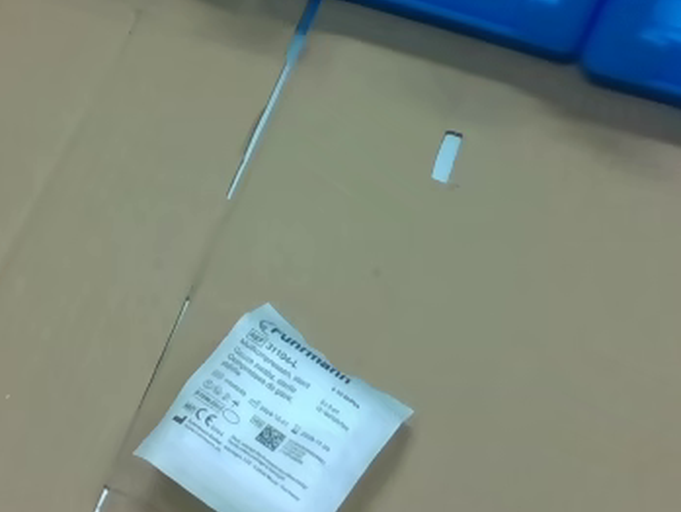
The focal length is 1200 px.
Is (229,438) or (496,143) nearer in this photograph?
(229,438)

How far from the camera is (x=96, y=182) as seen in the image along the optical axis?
0.504m

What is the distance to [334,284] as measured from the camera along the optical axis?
49.3 centimetres

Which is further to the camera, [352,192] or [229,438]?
[352,192]

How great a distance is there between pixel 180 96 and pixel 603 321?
0.205 m

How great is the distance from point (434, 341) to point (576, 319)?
60 millimetres

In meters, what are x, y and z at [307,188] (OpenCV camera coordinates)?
(-0.014, -0.029, 0.513)

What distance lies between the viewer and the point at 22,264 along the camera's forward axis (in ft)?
1.582

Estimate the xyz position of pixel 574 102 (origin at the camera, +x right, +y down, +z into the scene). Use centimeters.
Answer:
(10.6, -7.0, 54.9)

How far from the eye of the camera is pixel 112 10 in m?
0.548

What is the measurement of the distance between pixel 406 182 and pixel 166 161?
4.09 inches

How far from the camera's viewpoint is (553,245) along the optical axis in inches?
20.19

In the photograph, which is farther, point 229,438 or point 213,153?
point 213,153

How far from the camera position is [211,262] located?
0.492 metres

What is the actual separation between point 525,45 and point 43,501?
0.947 ft

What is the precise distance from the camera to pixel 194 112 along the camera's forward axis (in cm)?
52.6

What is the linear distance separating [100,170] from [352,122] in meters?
0.112

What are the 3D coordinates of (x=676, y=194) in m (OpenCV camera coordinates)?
(0.146, -0.027, 0.531)

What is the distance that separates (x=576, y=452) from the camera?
470 mm

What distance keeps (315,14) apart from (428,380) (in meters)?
0.187

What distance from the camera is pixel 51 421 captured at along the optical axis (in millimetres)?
453
